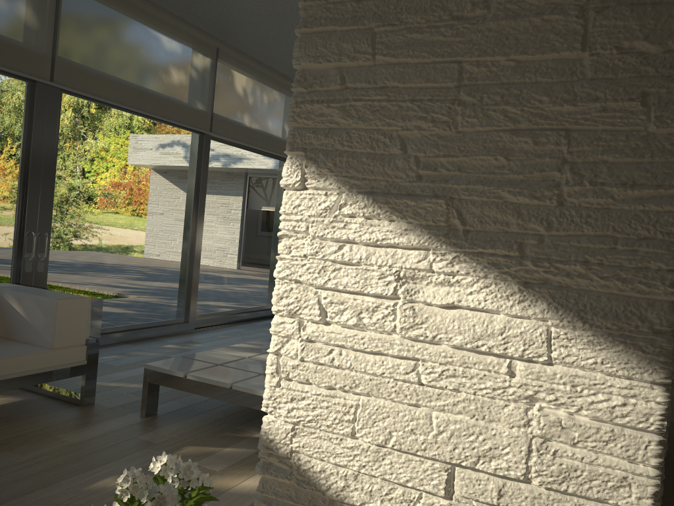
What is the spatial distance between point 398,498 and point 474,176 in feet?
1.89

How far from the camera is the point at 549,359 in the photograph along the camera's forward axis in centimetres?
92

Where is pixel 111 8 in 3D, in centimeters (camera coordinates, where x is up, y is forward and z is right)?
(195, 481, -186)

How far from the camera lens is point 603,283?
89cm

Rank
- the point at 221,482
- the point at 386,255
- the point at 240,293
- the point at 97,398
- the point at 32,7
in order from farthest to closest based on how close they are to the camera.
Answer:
the point at 240,293 > the point at 32,7 > the point at 97,398 > the point at 221,482 > the point at 386,255

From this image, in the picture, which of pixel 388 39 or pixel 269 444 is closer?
pixel 388 39

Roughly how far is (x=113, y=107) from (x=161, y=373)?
2.71m

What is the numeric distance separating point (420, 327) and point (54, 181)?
4.28 m

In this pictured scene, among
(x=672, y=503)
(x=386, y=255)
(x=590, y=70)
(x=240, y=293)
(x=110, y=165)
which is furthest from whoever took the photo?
(x=240, y=293)

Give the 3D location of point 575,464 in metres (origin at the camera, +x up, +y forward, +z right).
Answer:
(-0.34, 0.90, 0.37)

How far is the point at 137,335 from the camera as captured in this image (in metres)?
5.42

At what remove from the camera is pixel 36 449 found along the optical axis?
2.77 meters

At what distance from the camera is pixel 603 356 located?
889 mm

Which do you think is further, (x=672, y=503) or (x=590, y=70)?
(x=672, y=503)

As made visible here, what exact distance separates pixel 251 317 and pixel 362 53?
6.39m

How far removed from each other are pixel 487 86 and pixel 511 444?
23.3 inches

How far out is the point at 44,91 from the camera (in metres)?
4.36

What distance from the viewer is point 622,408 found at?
0.88 meters

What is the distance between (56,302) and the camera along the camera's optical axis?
321cm

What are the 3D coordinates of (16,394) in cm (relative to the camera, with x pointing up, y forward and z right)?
(-91, 355, -195)

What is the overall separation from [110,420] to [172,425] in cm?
34

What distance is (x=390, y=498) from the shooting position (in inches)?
40.6
